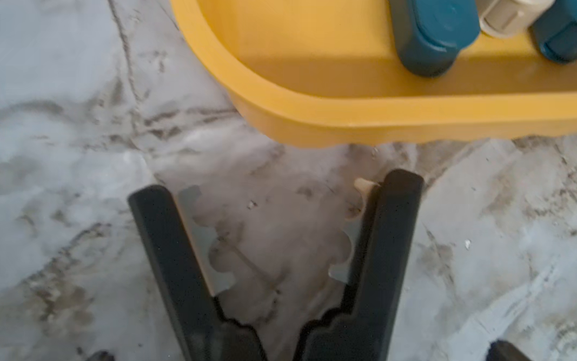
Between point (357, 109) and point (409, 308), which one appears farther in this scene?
point (409, 308)

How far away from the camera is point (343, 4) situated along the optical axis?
0.185 meters

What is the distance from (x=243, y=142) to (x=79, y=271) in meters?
0.084

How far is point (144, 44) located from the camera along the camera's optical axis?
0.576 ft

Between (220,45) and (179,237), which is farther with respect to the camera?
(179,237)

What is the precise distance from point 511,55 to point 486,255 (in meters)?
0.101

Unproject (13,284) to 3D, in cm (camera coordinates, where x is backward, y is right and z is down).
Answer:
(-15.0, -11.0, 3.9)

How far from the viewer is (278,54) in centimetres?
17.6

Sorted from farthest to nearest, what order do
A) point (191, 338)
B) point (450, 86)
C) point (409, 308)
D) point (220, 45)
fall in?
point (450, 86), point (409, 308), point (191, 338), point (220, 45)

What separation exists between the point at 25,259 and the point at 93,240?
0.027 m

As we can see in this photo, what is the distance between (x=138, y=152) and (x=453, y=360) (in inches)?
6.37

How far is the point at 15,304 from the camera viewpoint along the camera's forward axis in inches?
5.84

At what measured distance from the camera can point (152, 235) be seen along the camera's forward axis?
5.41 inches

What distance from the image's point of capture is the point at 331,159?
172 mm

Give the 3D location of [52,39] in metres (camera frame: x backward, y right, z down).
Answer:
(-0.172, -0.112, -0.063)

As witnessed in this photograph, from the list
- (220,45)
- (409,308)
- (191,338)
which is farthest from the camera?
(409,308)

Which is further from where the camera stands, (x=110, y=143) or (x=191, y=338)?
(x=110, y=143)

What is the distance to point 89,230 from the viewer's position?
6.16 inches

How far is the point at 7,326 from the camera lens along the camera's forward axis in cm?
14.7

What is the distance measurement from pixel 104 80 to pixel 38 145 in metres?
0.039

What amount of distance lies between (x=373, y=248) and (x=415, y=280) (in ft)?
0.127

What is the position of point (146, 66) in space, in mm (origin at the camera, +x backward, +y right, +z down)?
(-173, -68, -51)

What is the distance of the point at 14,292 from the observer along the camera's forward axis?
149 mm
